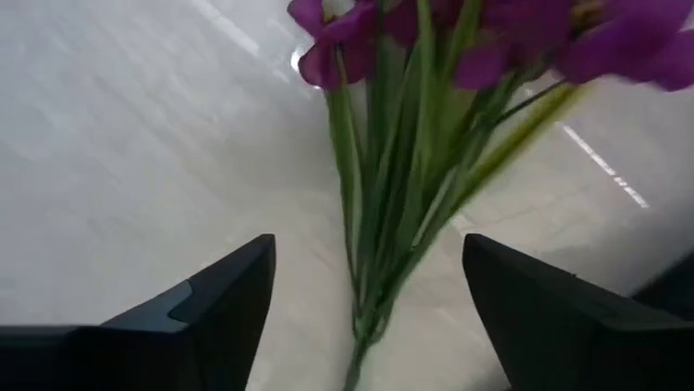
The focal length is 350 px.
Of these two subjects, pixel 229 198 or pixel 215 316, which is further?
pixel 229 198

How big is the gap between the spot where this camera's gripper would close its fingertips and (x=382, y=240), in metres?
0.038

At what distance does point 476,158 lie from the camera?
0.138 m

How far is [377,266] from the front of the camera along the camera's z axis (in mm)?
152

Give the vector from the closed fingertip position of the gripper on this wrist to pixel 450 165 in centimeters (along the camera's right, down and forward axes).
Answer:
(3.0, -2.9, 2.6)

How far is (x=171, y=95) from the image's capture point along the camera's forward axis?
148mm

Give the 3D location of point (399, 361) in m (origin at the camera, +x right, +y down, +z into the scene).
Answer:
(0.029, 0.090, 0.187)

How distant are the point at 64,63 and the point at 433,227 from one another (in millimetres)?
171

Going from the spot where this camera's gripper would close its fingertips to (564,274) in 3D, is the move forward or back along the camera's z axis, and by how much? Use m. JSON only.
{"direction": "back", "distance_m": 0.032}

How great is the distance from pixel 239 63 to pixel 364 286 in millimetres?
109

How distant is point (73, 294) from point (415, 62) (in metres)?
0.218

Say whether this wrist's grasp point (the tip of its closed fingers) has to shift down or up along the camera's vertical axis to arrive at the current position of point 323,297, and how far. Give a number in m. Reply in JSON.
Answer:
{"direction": "down", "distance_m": 0.034}

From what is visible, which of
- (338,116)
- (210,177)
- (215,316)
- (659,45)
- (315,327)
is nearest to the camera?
(215,316)

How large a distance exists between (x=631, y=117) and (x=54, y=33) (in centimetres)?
23.3

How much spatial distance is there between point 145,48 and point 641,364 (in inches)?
6.94

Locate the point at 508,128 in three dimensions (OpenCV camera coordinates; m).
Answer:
(0.065, -0.025, 0.138)

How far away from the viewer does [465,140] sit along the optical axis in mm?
131

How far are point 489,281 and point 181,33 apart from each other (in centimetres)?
14.2

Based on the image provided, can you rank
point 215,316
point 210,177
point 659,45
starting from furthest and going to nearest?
point 210,177 > point 659,45 > point 215,316

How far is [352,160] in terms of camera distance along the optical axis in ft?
0.468

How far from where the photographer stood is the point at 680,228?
145mm

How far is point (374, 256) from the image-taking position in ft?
0.494

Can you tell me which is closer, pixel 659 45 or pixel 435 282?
pixel 659 45

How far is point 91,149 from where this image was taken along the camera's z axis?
16.1cm

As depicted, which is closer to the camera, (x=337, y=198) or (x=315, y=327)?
(x=337, y=198)

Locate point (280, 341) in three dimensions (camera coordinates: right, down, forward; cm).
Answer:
(-3.5, 8.1, 19.1)

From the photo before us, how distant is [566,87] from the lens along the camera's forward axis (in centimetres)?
13.1
